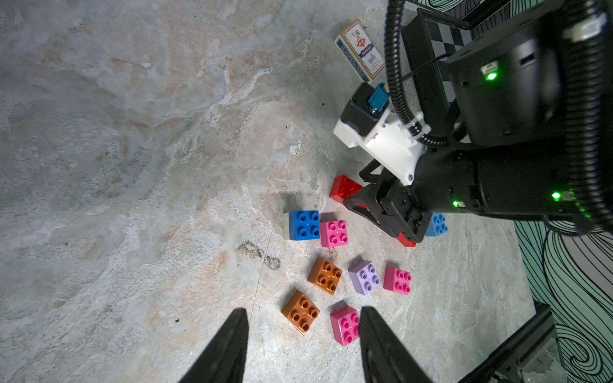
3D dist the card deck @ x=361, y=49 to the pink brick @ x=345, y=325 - 410 millimetres.
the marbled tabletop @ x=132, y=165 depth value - 223 millimetres.
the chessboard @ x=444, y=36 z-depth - 464 millimetres.
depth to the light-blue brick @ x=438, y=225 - 390 millimetres.
